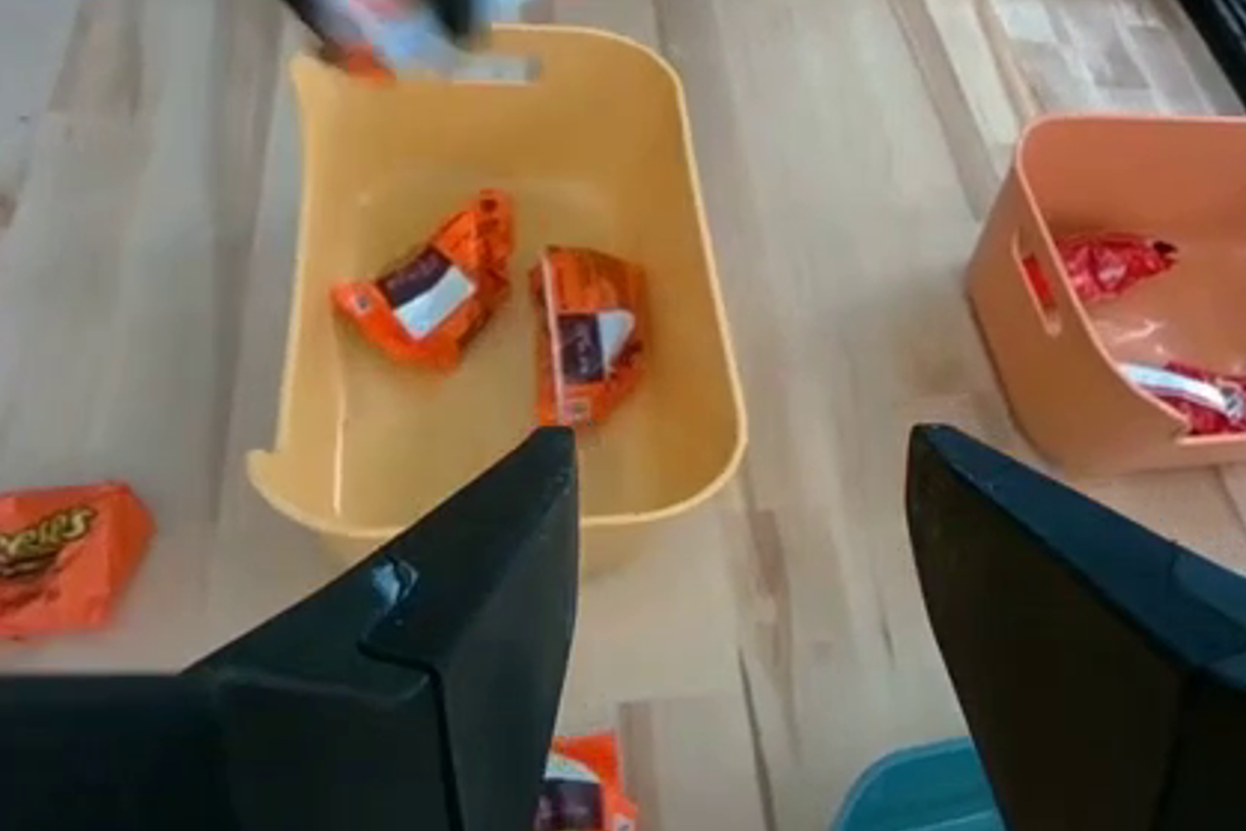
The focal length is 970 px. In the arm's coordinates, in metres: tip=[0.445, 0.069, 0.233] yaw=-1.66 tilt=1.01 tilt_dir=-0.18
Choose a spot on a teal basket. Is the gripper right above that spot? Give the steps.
Teal basket: pixel (916, 778)
Where the gripper would land: (612, 814)
Error right in the image ≈ 0.076 m
Error up in the image ≈ 0.003 m
Image right, in the arm's axes = (cos(yaw), sin(yaw)) = (cos(-1.66), sin(-1.66)) = (-0.089, -0.996)
Image up, in the arm's axes = (-sin(yaw), cos(yaw)) = (0.996, -0.089)
Move = error right × image right + error up × image up = 0.076 × (-0.089, -0.996) + 0.003 × (0.996, -0.089) = (-0.004, -0.076) m
Goal = tip + move = (0.445, 0.069) + (-0.004, -0.076) = (0.441, -0.007) m
Length of the move = √((-0.004)² + (-0.076)²) = 0.076 m
Lined up (within 0.02 m)? 0.076 ≥ 0.02, so no
